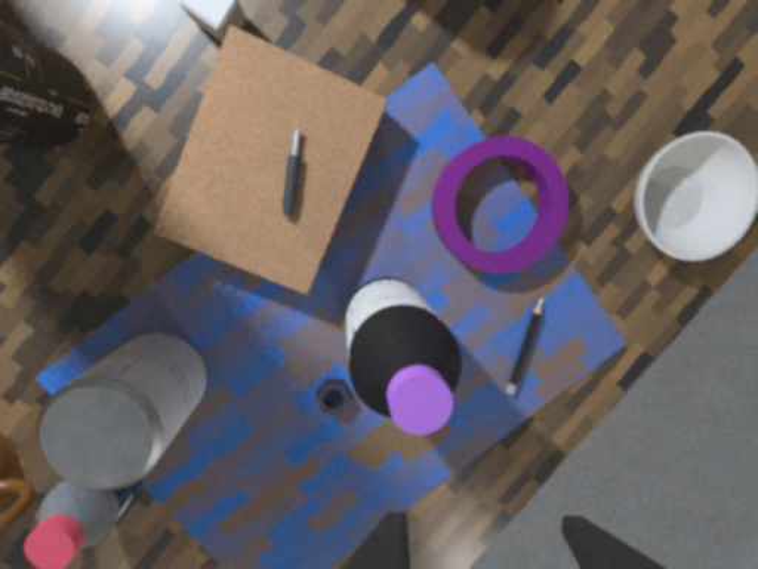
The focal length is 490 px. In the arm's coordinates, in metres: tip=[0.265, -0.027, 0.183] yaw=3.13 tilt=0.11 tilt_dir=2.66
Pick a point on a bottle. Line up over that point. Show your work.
Bottle: at (401, 354)
Going straight down, the gripper lands at: (422, 386)
Offset right in the picture ~ -0.007 m
Offset up in the picture ~ 0.007 m
Picture right, in the arm's axes = (cos(yaw), sin(yaw)) = (cos(3.13), sin(3.13)) = (-1.000, 0.012)
Picture up, in the arm's axes = (-sin(yaw), cos(yaw)) = (-0.012, -1.000)
Move = offset right * picture right + offset up * picture up = -0.007 * (-1.000, 0.012) + 0.007 * (-0.012, -1.000) = (0.007, -0.007) m
Goal = tip + move = (0.265, -0.027) + (0.007, -0.007) = (0.272, -0.034) m
Distance to move = sqrt(0.007**2 + (-0.007)**2) = 0.010 m
Lined up already (within 0.02 m)? 0.010 < 0.02, so yes
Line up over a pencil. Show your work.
Pencil: at (524, 350)
Going straight down, the gripper lands at: (422, 386)
Offset right in the picture ~ 0.117 m
Offset up in the picture ~ -0.038 m, after correcting for the viewing angle (in raw pixels, the point is above the landing spot)
Picture right, in the arm's axes = (cos(yaw), sin(yaw)) = (cos(3.13), sin(3.13)) = (-1.000, 0.012)
Picture up, in the arm's axes = (-sin(yaw), cos(yaw)) = (-0.012, -1.000)
Move = offset right * picture right + offset up * picture up = 0.117 * (-1.000, 0.012) + (-0.038) * (-0.012, -1.000) = (-0.117, 0.039) m
Goal = tip + move = (0.265, -0.027) + (-0.117, 0.039) = (0.148, 0.012) m
Distance to move = sqrt((-0.117)**2 + 0.039**2) = 0.123 m
Lined up already (within 0.02 m)? 0.123 >= 0.02, so no
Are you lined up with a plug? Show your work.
Plug: at (292, 178)
Going straight down, the gripper lands at: (422, 386)
Offset right in the picture ~ -0.071 m
Offset up in the picture ~ 0.100 m
Picture right, in the arm's axes = (cos(yaw), sin(yaw)) = (cos(3.13), sin(3.13)) = (-1.000, 0.012)
Picture up, in the arm's axes = (-sin(yaw), cos(yaw)) = (-0.012, -1.000)
Move = offset right * picture right + offset up * picture up = -0.071 * (-1.000, 0.012) + 0.100 * (-0.012, -1.000) = (0.070, -0.101) m
Goal = tip + move = (0.265, -0.027) + (0.070, -0.101) = (0.335, -0.128) m
Distance to move = sqrt(0.070**2 + (-0.101)**2) = 0.123 m
Lined up (within 0.02 m)? 0.123 >= 0.02, so no
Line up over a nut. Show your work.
Nut: at (336, 405)
Going straight down, the gripper lands at: (422, 386)
Offset right in the picture ~ -0.042 m
Offset up in the picture ~ -0.083 m
Picture right, in the arm's axes = (cos(yaw), sin(yaw)) = (cos(3.13), sin(3.13)) = (-1.000, 0.012)
Picture up, in the arm's axes = (-sin(yaw), cos(yaw)) = (-0.012, -1.000)
Move = offset right * picture right + offset up * picture up = -0.042 * (-1.000, 0.012) + (-0.083) * (-0.012, -1.000) = (0.043, 0.082) m
Goal = tip + move = (0.265, -0.027) + (0.043, 0.082) = (0.308, 0.055) m
Distance to move = sqrt(0.043**2 + 0.082**2) = 0.093 m
Lined up already (within 0.02 m)? 0.093 >= 0.02, so no
